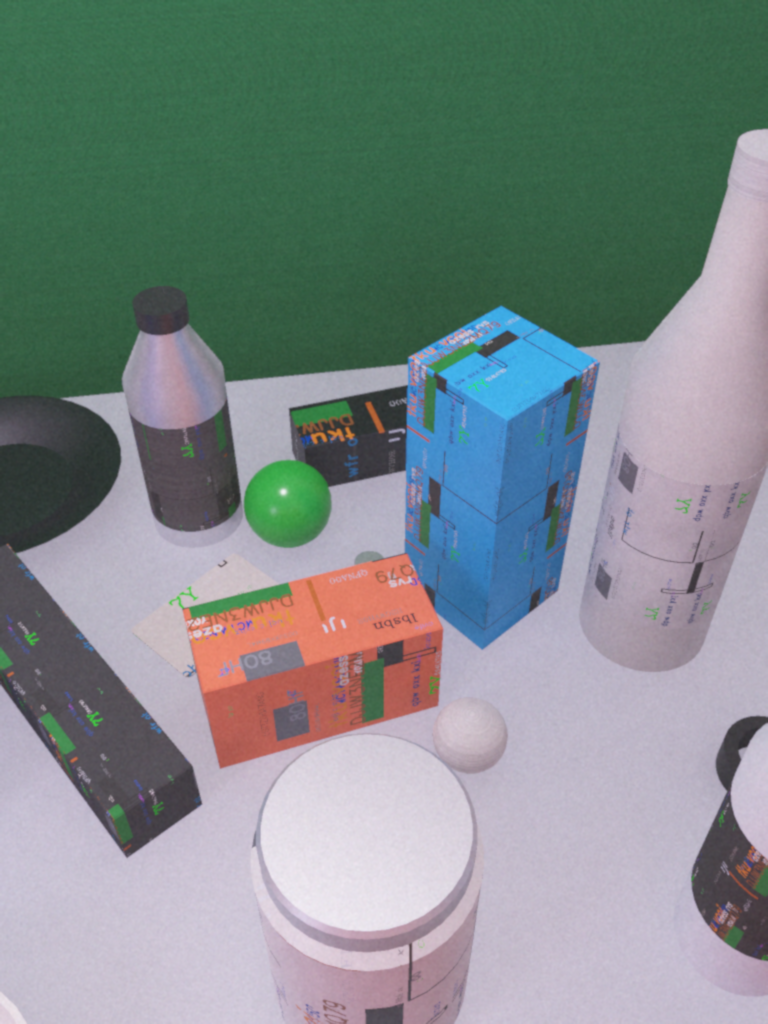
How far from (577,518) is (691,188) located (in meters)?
0.364

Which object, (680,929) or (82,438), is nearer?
(680,929)

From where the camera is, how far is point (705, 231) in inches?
35.41

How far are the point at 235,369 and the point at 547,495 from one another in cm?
45.2

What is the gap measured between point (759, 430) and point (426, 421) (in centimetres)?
16.4

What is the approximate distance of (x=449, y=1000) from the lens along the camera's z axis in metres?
0.412

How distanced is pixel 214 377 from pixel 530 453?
0.197 metres

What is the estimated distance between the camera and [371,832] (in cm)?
36.7

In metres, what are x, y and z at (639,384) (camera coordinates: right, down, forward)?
(0.121, -0.060, 0.478)

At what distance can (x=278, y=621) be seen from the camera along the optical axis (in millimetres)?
525

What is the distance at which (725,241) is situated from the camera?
42.6 centimetres

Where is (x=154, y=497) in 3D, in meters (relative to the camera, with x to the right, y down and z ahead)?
(-0.145, -0.009, 0.639)

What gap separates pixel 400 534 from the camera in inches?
26.34

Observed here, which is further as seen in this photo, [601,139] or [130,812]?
[601,139]

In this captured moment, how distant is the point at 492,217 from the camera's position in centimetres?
85.6

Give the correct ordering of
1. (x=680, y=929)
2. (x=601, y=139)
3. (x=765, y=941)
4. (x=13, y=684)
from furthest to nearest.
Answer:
(x=601, y=139), (x=13, y=684), (x=680, y=929), (x=765, y=941)

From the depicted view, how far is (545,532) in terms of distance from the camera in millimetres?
573
